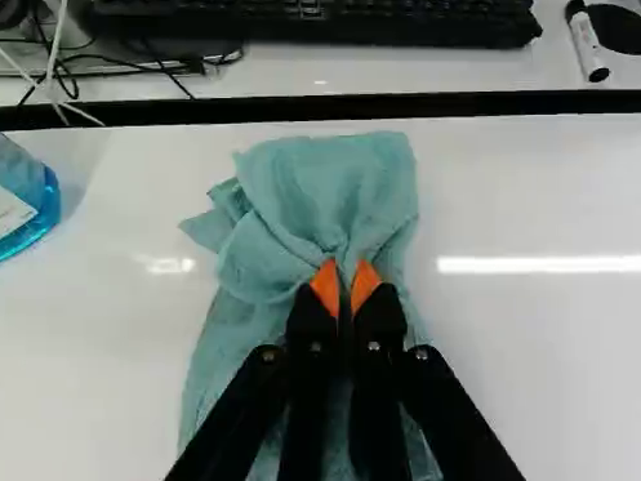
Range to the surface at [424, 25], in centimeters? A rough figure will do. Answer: Approx. 28 cm.
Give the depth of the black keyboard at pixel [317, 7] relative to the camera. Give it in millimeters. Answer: Approx. 291 mm.
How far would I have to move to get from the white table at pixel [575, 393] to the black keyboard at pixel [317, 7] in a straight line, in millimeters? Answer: Approx. 375 mm.
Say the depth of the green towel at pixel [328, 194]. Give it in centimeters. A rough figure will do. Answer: Approx. 18 cm.
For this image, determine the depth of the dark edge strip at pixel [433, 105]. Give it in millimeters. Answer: Approx. 276 mm.
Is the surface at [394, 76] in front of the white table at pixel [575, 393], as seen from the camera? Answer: No.
